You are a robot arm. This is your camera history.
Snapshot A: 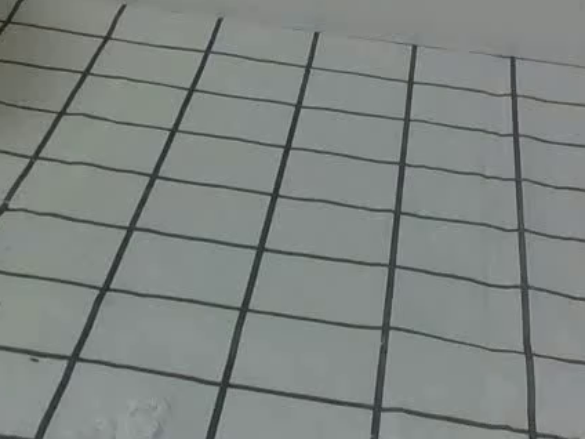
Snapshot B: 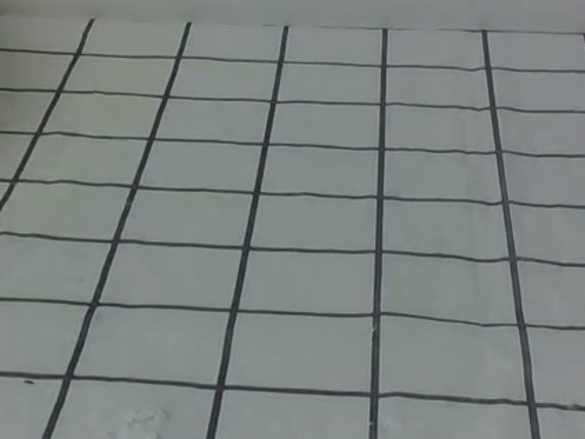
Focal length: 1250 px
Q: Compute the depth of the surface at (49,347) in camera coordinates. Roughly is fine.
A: Roughly 15 inches
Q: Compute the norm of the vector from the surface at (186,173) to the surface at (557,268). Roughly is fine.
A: Roughly 6 inches
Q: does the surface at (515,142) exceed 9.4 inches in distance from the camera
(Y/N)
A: Y
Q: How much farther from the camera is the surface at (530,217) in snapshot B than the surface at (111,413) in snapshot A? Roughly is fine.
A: 4 inches
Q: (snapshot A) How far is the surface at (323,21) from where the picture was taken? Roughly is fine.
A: Roughly 24 inches
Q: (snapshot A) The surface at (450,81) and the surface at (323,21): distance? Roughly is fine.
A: Roughly 3 inches
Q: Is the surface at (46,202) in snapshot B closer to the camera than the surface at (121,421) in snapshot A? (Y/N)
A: N
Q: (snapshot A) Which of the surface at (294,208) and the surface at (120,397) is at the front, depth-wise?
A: The surface at (120,397)
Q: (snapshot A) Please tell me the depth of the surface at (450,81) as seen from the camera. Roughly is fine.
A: Roughly 23 inches
